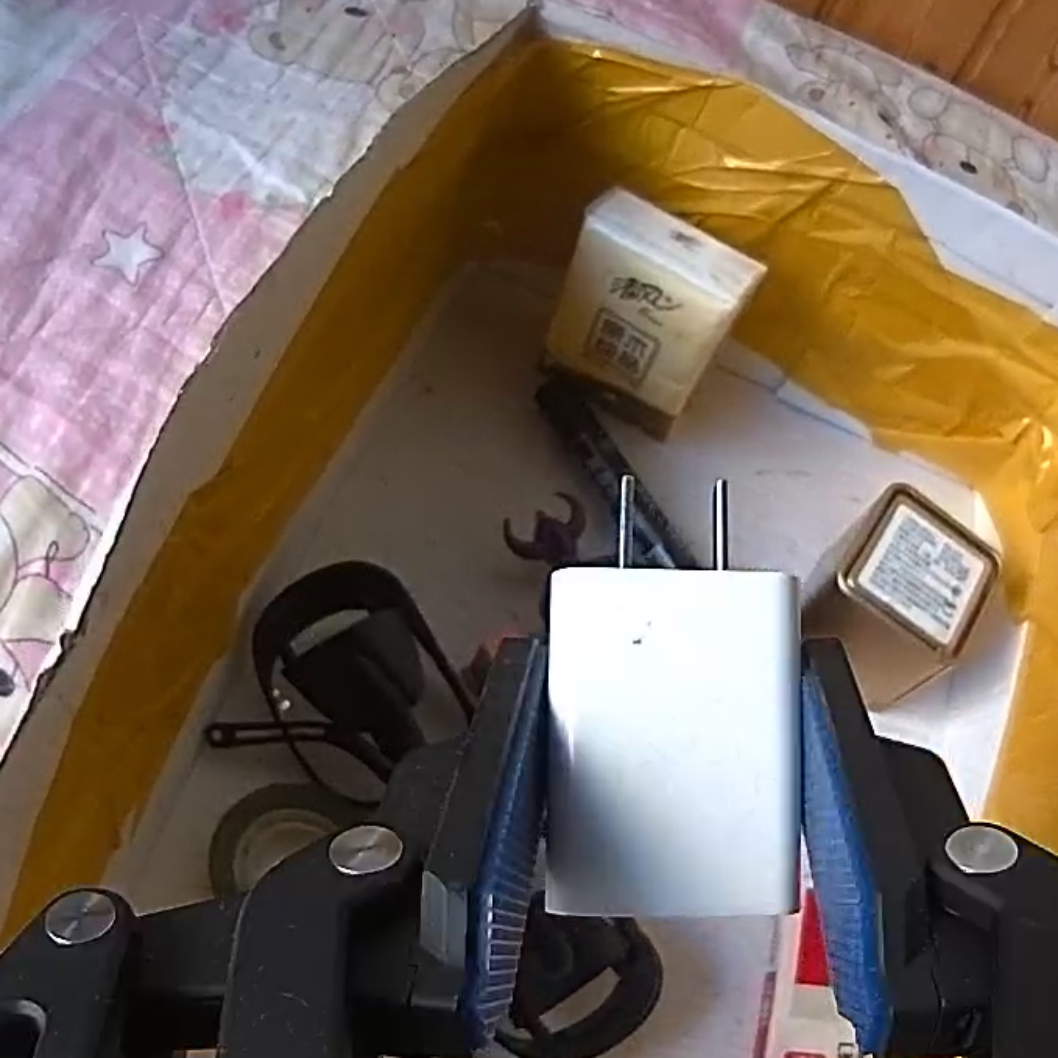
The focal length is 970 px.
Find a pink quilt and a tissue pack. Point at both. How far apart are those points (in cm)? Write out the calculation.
Pink quilt: at (55, 136), depth ≈ 32.7 cm
Tissue pack: at (655, 331), depth ≈ 29.7 cm
Gap across the image ≈ 26.3 cm
Depth gap = 32.7 − 29.7 = 3.0 cm
Total distance = √(gap across the image² + depth gap²) = √(26.3² + 3.0²) = 26.5 cm
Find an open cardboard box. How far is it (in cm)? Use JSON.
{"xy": [304, 385], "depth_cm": 23.0}
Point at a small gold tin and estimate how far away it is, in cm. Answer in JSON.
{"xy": [912, 596], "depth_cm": 27.4}
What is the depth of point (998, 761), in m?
0.27
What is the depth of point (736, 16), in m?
0.50
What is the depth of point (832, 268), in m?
0.31
